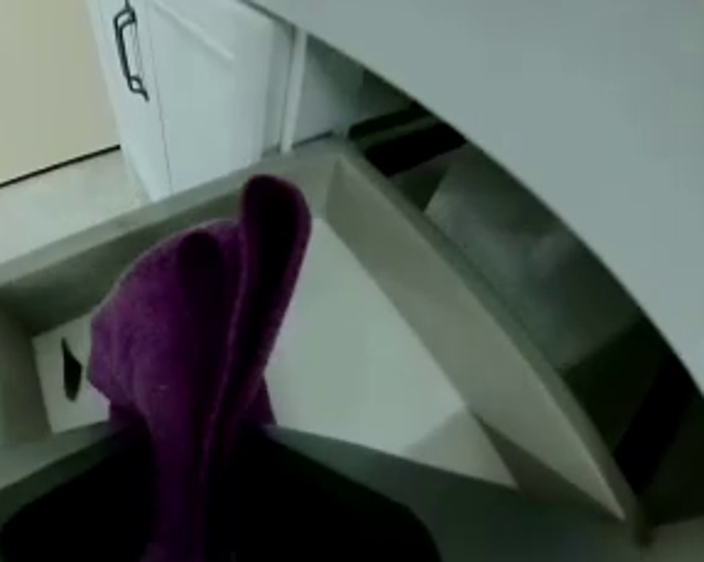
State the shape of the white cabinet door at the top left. Rectangular
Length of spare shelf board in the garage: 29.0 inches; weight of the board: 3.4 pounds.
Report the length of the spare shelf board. The spare shelf board is 29.0 inches long.
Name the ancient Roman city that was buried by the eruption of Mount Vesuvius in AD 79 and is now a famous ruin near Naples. The city was Pompeii.
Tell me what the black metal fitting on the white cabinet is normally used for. Pulling the cabinet door open
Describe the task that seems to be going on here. Moving a purple cloth into or out of a drawer
Please determine how far apart the open drawer seen at (1,307) and the point at (298,379) are. Tell me briefly. Roughly 6.4 inches in a straight line.
From this vantage point, how far off is the open drawer seen at (1,307)? Tell me briefly. Around 5.1 inches.
